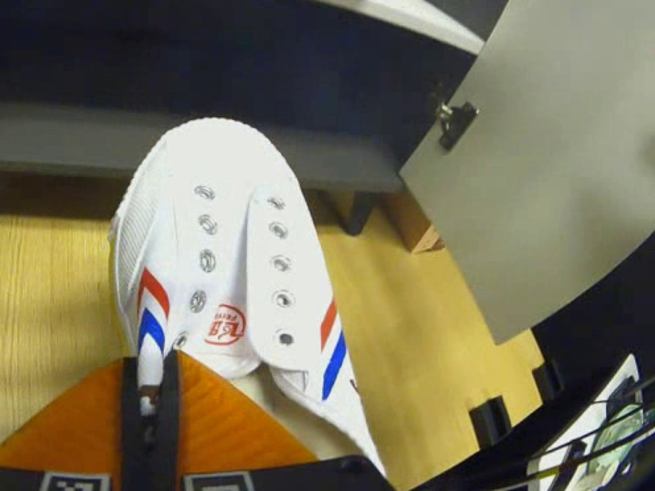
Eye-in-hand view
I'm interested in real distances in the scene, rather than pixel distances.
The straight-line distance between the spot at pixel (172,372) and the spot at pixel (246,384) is 3.7 cm.
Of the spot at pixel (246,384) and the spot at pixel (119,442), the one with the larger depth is the spot at pixel (246,384).
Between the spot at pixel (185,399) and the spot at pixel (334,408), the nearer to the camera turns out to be the spot at pixel (185,399).
